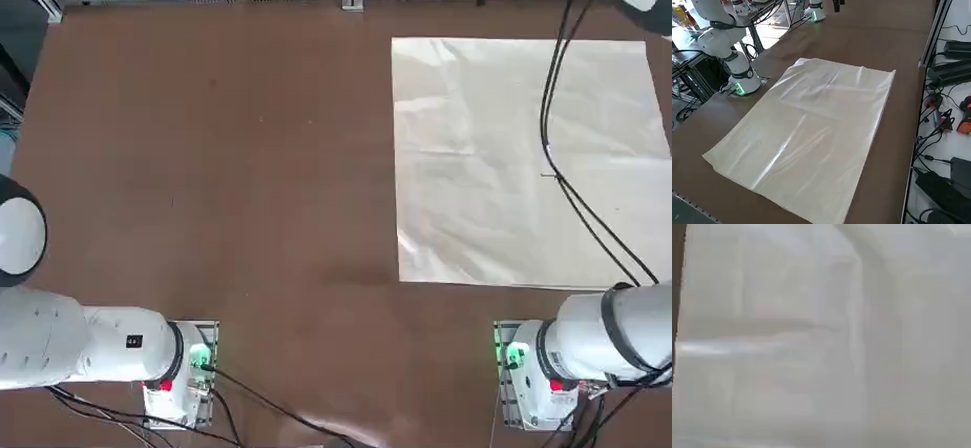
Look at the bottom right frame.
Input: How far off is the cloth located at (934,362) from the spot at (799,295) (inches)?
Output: ~8.1 inches.
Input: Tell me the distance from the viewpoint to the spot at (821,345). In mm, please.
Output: ~576 millimeters.
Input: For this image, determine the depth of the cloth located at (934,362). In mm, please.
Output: ~577 millimeters.
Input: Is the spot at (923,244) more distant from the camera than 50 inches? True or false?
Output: False.
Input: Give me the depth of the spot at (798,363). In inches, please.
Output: ~22.6 inches.
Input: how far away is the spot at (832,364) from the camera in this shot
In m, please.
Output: ~0.575 meters.
